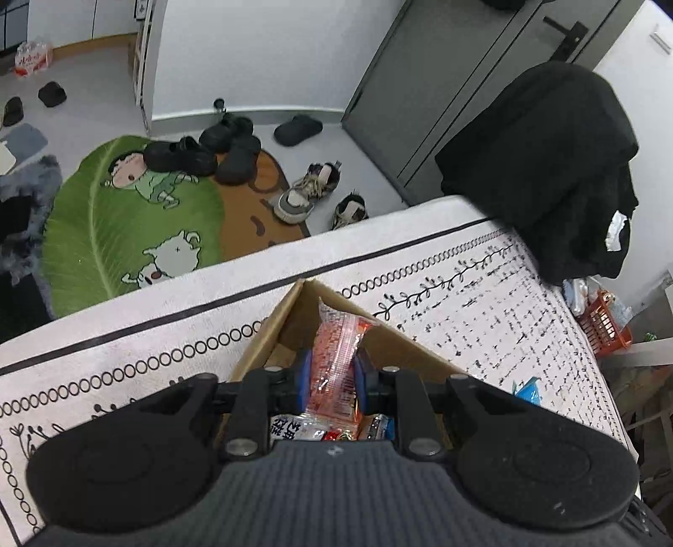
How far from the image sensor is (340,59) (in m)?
1.094

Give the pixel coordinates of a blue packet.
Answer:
(527,388)

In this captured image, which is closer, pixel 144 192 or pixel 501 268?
pixel 501 268

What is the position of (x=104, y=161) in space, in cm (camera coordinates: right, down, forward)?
(-77.3, -40.4, 79.3)

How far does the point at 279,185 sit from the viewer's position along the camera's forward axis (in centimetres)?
103.1

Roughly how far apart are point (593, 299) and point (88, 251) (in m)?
1.218

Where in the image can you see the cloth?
[462,285]

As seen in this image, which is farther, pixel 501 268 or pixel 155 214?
pixel 155 214

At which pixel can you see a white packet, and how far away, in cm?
(293,432), 19.6 cm

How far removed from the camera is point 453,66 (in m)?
0.915

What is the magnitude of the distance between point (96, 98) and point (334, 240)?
1451 millimetres

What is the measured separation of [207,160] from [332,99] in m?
0.717

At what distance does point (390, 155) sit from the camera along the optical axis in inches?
50.69

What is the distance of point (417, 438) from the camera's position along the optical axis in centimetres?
6.3

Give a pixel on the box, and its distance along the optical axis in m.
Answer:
[268, 332], 0.168 m

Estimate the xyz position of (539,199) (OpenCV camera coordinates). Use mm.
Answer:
(340, -135, 424)

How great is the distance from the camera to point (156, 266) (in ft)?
2.342

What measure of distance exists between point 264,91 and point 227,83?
0.560 ft

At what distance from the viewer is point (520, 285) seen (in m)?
0.442

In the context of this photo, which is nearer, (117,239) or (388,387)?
(388,387)

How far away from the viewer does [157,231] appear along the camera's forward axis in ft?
2.502

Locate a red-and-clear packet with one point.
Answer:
(337, 361)

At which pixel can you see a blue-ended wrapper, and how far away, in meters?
(379, 424), 0.227 meters
